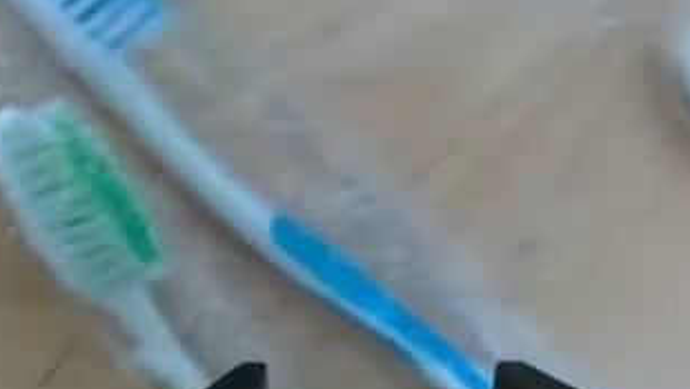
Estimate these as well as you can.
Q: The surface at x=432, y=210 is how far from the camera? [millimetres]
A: 148 mm
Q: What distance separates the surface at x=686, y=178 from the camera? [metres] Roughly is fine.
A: 0.18 m
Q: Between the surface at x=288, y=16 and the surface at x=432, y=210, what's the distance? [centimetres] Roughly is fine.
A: 5 cm
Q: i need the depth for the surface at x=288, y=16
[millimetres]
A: 134 mm
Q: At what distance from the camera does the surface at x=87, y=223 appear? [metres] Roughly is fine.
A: 0.11 m
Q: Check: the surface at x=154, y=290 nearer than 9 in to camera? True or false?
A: True
